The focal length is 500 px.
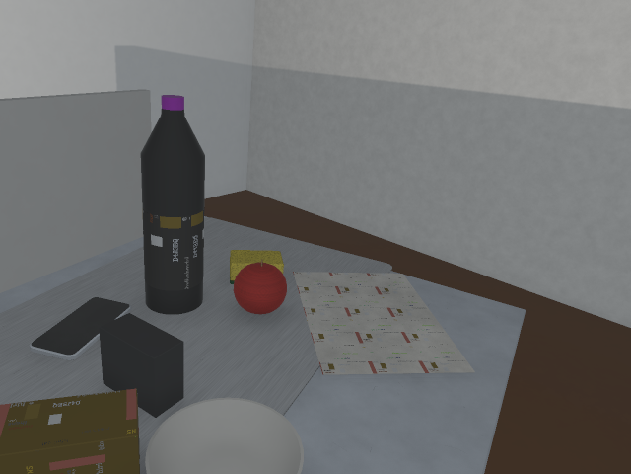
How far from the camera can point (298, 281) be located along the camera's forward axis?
0.880 meters

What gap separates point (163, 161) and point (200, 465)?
374 millimetres

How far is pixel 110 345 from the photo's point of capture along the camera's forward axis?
551 millimetres

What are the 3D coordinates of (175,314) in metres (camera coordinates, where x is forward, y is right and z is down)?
(0.740, -0.210, 0.116)

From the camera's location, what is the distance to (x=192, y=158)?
66.9cm

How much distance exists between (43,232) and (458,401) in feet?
2.675

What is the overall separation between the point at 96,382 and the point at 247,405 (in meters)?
0.195

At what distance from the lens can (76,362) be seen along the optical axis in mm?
614

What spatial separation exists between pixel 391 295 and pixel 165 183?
16.79 inches

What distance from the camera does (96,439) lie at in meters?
0.414

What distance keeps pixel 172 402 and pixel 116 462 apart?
0.133m

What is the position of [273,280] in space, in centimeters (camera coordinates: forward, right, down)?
(73.5, -6.2, 6.4)

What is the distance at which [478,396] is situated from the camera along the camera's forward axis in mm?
645

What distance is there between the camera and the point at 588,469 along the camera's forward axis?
1802 millimetres

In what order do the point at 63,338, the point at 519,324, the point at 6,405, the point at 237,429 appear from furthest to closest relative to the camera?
the point at 519,324
the point at 63,338
the point at 237,429
the point at 6,405

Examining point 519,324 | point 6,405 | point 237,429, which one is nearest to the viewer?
point 6,405

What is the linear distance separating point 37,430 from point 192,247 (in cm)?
34.0

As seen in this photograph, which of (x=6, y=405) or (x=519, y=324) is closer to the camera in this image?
(x=6, y=405)

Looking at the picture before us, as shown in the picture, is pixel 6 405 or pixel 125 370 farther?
pixel 125 370

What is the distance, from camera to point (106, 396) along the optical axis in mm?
463

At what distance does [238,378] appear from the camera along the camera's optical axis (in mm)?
620

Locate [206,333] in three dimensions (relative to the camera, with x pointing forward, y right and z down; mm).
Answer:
(704, -155, 136)
